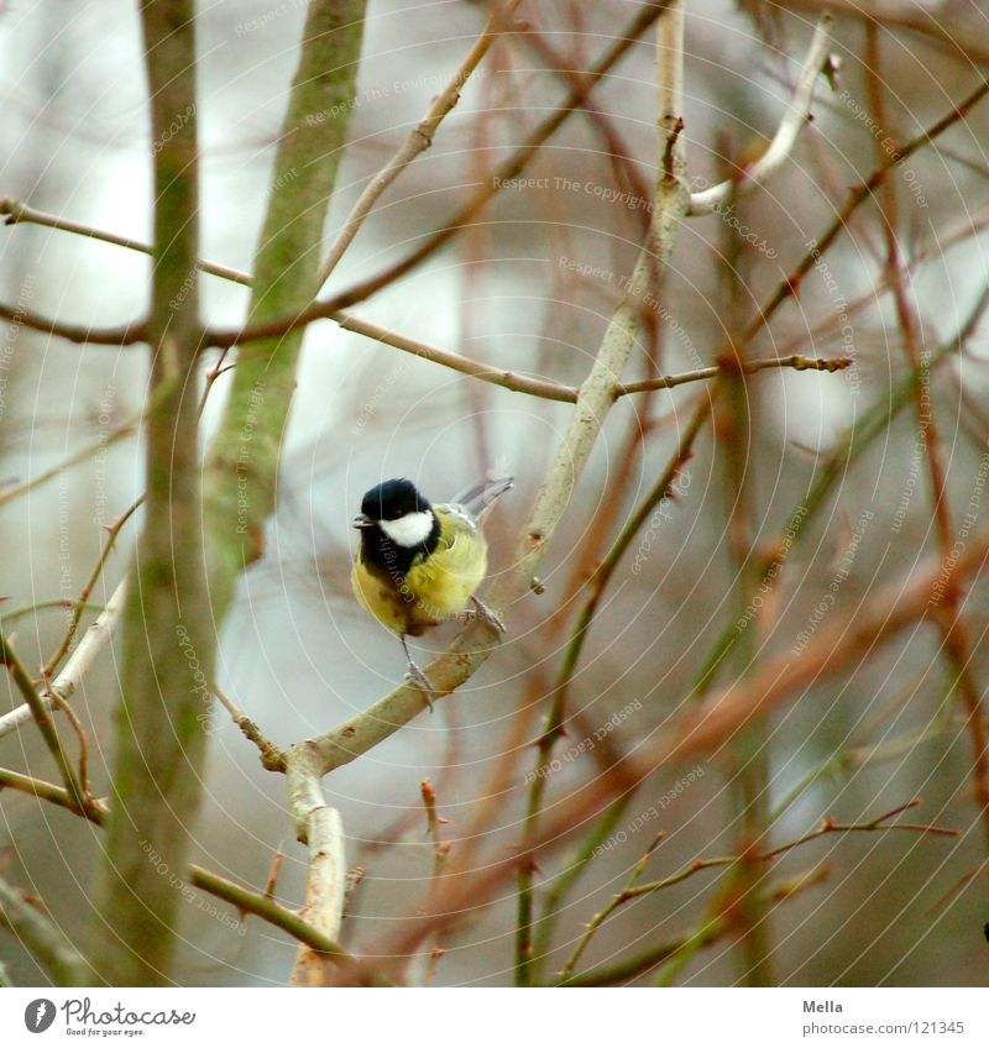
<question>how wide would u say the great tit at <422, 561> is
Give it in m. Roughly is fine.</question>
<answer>0.05 meters</answer>
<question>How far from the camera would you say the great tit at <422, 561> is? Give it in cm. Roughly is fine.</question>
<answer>63 centimeters</answer>
